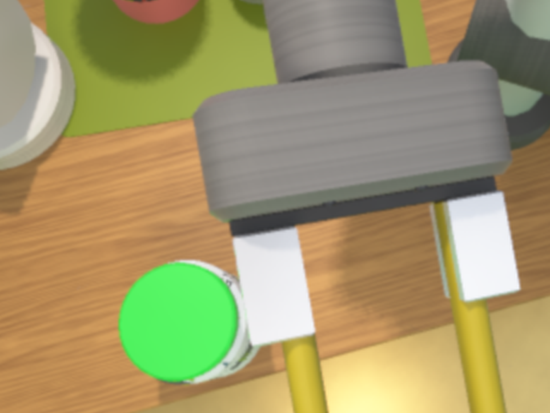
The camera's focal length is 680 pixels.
Distance between the jar located at (185,323) and the spot at pixel (155,338) please
Straight line: 0.023 metres.
The spot at pixel (511,84) and the spot at pixel (518,19): which is further from the camera?
The spot at pixel (511,84) sits farther back.
Determine whether the jar located at (185,323) is located at a distance greater than 0.63 metres from the camera. Answer yes or no.
No.
